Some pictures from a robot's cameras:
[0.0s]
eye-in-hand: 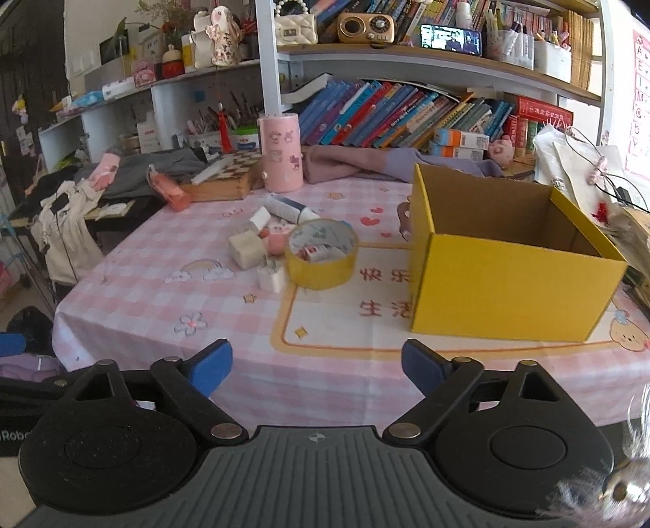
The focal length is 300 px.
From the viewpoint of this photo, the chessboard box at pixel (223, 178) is 60.2 centimetres away.
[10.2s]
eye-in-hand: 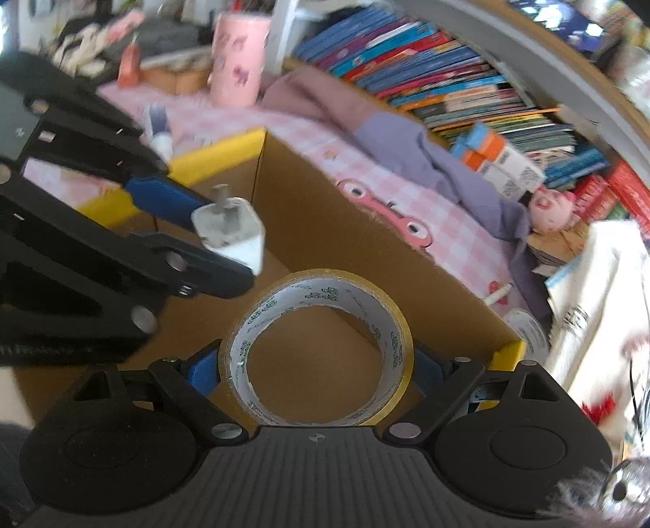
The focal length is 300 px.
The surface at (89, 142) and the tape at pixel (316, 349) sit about 21.8 centimetres from each other.
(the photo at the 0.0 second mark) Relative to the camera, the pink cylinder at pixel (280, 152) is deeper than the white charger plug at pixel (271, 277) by 22.3 centimetres.
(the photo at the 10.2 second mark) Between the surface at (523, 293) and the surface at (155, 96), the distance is 68.9 centimetres.
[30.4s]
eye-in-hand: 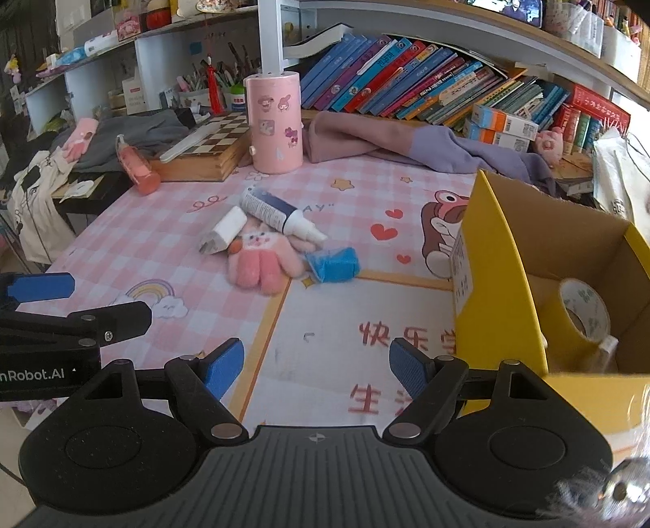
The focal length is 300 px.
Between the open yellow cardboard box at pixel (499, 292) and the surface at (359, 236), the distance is 20.4 centimetres.
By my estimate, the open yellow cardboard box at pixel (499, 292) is 18.0 centimetres from the camera.
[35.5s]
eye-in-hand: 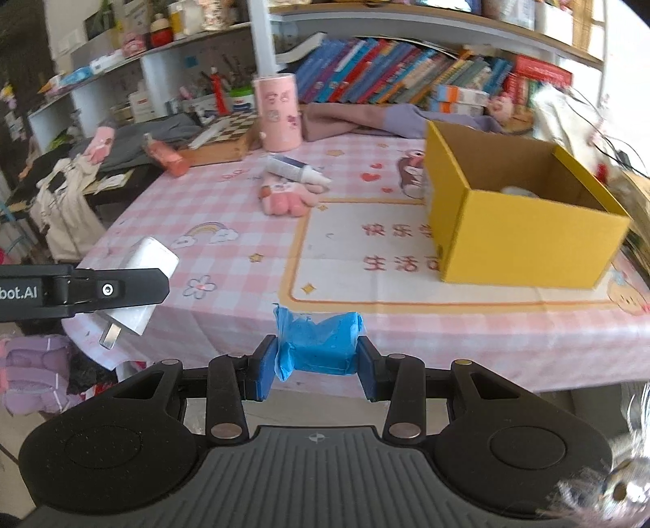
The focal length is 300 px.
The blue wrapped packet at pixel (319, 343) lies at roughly 12.9 centimetres from the camera.
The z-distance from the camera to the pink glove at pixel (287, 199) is 43.4 centimetres.
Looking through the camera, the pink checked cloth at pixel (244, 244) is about 39.0 centimetres away.
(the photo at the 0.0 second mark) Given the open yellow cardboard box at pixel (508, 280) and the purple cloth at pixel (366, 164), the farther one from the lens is the purple cloth.
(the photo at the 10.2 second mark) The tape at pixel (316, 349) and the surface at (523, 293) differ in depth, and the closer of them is the tape at pixel (316, 349).
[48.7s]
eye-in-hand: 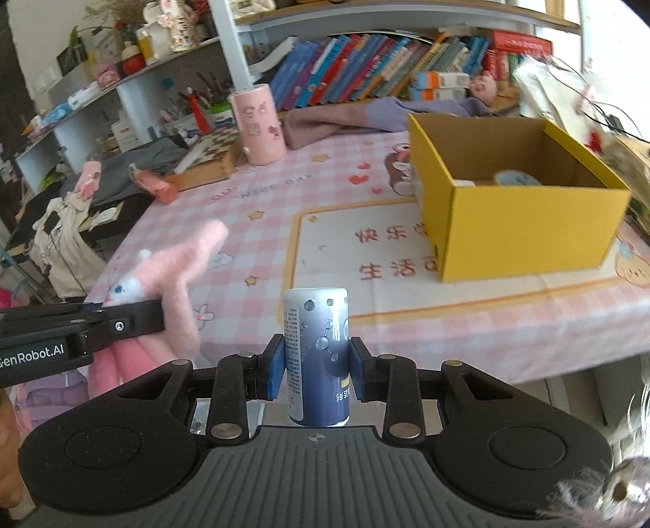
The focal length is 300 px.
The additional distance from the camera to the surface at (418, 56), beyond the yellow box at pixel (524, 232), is 36.4 centimetres.
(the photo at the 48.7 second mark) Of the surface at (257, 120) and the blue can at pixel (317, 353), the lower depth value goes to the blue can at pixel (317, 353).
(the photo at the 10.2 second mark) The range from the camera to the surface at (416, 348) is 11.7 centimetres.
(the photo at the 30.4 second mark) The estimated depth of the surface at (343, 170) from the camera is 48.9 centimetres.
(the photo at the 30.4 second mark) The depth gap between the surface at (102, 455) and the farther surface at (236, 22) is 61.6 centimetres.
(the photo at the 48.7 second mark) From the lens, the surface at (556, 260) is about 26.3 centimetres away.
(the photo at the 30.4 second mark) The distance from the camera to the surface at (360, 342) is 25.8 centimetres.
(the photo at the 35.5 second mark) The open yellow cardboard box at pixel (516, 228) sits 24.6 centimetres from the camera.
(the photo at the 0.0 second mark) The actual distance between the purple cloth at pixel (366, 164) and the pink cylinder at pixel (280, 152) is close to 20.4 centimetres.
